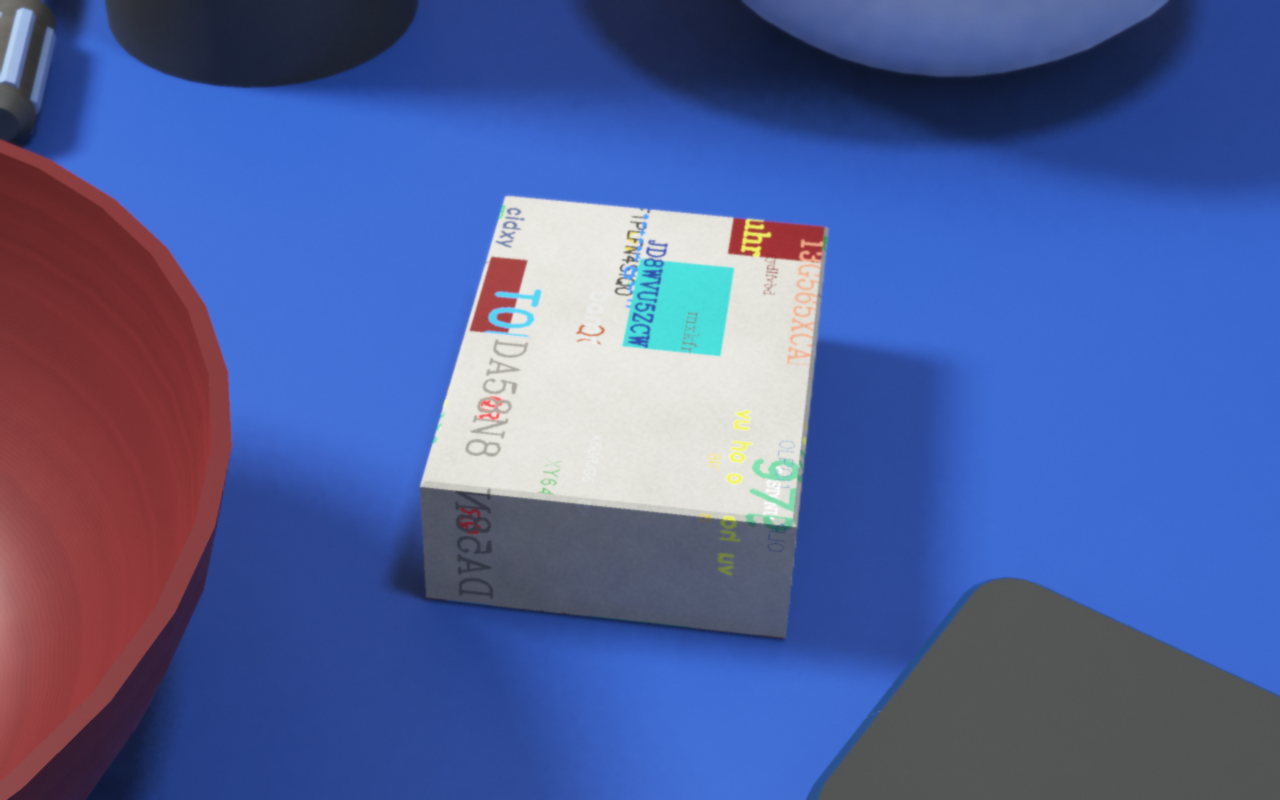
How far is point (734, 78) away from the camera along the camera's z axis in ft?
1.732

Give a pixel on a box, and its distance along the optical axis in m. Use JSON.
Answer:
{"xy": [629, 418], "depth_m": 0.392}

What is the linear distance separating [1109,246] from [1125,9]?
0.053 metres

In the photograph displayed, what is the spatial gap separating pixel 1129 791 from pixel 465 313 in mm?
173

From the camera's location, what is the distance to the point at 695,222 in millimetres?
436

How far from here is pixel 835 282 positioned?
470 mm

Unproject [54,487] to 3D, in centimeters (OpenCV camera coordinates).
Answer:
(-10.2, 1.5, 38.7)

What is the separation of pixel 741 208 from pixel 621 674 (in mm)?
139

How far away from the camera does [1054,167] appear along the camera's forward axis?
50.4 cm

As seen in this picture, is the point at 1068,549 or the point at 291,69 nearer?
the point at 1068,549

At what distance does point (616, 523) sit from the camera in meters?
0.379

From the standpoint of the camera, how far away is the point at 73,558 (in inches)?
14.86

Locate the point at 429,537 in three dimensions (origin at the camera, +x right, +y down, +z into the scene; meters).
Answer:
(-0.037, 0.024, 0.387)

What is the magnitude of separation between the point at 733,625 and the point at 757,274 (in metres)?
0.072

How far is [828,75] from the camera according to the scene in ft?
1.738

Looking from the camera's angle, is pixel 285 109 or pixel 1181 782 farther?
pixel 285 109

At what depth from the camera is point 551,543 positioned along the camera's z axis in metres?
0.384

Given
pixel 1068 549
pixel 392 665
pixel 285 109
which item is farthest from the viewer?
pixel 285 109
